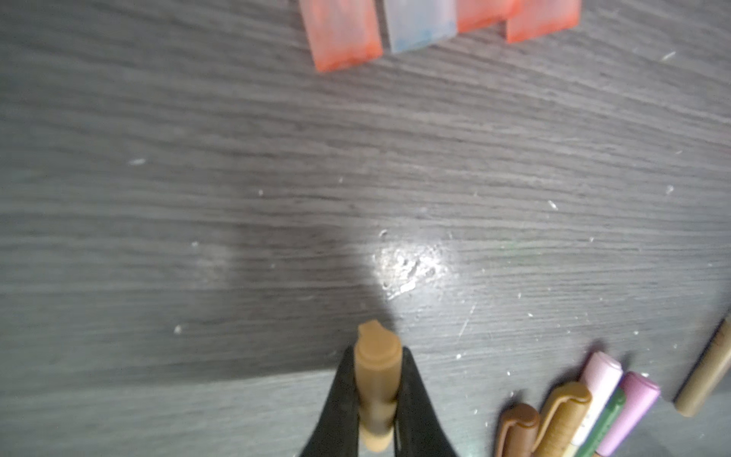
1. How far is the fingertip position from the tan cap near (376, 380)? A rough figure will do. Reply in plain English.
That's about 3 cm.
